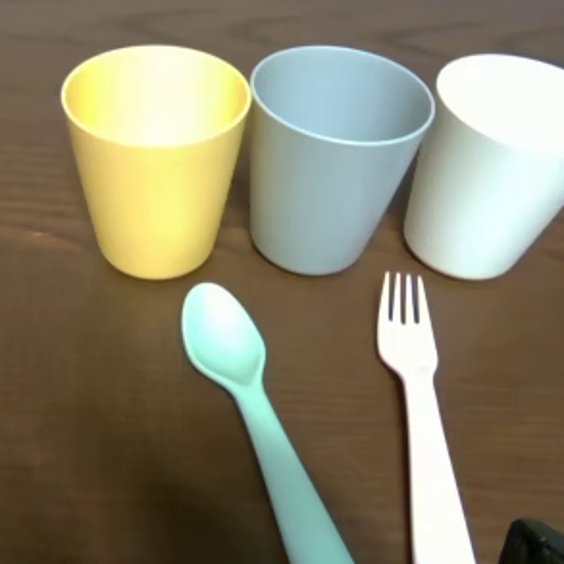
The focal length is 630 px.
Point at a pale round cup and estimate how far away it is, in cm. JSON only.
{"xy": [536, 151], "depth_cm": 23.9}
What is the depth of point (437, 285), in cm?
30.5
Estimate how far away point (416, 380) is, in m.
0.261
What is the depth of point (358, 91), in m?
0.287
